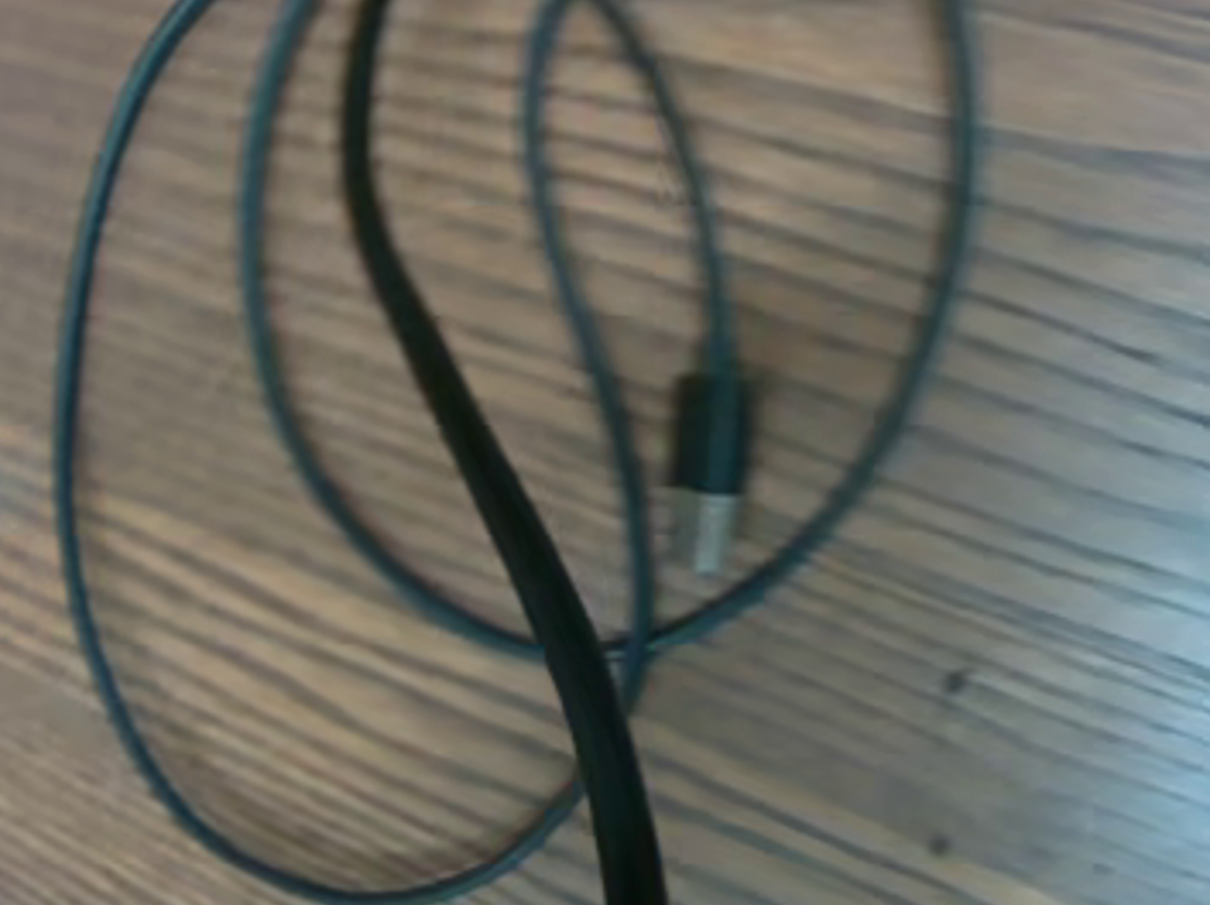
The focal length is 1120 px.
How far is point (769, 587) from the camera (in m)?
0.18
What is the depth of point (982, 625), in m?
0.17
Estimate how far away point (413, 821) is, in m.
0.20
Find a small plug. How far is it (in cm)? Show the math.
Location: (711, 433)
Opposite edges: (701, 574), (716, 379)
Span in pixels = sqrt((716 - 701)**2 + (574 - 379)**2) = 196 px
Real span ~ 3.2 cm
Depth = focal length * real span / span in pixels = 1120 * 3.2 / 196 = 18.3 cm
